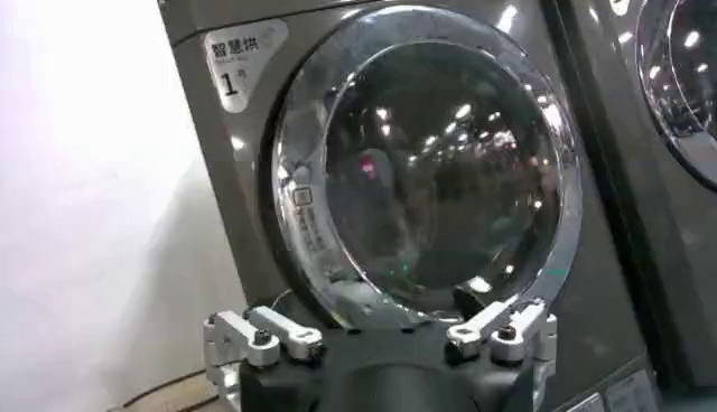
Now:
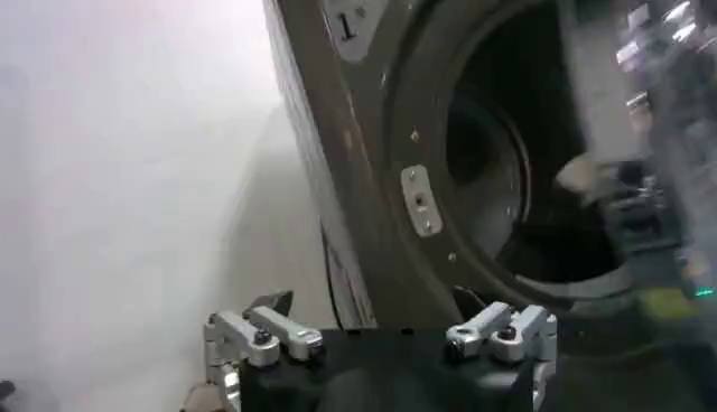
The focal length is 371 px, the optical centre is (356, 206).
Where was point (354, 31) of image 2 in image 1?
[236, 88]
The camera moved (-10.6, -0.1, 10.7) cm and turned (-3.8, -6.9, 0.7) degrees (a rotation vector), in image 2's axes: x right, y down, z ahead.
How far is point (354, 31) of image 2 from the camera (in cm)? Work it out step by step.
Same point in image 1: (236, 88)
Lens distortion: small
Without the rotation = (236, 88) rotated by (3.8, 6.9, -0.7) degrees = (280, 66)
Parallax in x = 280 − 354 = -74 px
Pixels from centre = 280 − 356 = -76 px
Depth = (focal length × move right − pixels from centre × move ahead) ÷ parallax = (371 × (-10.6) − (-76) × 10.7) ÷ (-74) = (-3932.6 − (-813.2)) ÷ (-74) = -3119.4 ÷ (-74) = 42.2 cm
